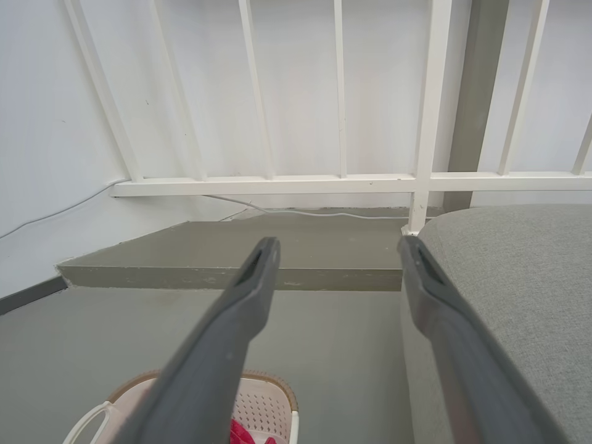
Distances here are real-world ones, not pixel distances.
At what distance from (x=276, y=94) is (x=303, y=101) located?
0.085 m

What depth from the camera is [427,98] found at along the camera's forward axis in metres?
0.648

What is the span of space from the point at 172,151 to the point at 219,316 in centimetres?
98.5

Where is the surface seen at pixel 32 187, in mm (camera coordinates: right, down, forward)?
(-660, -87, 808)

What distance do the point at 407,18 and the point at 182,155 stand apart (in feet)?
2.507

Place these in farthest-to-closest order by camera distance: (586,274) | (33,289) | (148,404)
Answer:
1. (33,289)
2. (586,274)
3. (148,404)

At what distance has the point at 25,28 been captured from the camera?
0.685 metres

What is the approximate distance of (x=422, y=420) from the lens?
33.5 centimetres

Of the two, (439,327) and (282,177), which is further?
(282,177)

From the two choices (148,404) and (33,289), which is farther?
(33,289)

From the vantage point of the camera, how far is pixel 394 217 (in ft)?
3.076

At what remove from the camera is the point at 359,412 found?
20.47 inches

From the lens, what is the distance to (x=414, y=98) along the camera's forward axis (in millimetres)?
868

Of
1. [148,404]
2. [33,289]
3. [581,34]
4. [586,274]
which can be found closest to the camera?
[148,404]

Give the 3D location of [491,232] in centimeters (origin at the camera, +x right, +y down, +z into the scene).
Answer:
(25.7, 1.4, 37.0)

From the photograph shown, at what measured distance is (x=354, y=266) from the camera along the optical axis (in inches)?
29.74

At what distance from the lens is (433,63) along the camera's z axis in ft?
2.012

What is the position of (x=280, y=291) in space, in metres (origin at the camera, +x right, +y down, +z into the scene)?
(-0.037, 0.183, 0.809)

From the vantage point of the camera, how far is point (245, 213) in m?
1.080

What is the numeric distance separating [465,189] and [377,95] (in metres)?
0.385

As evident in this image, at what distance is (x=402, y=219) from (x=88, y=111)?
0.917m

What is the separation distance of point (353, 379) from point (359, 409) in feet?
0.189

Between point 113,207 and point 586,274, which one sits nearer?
point 586,274
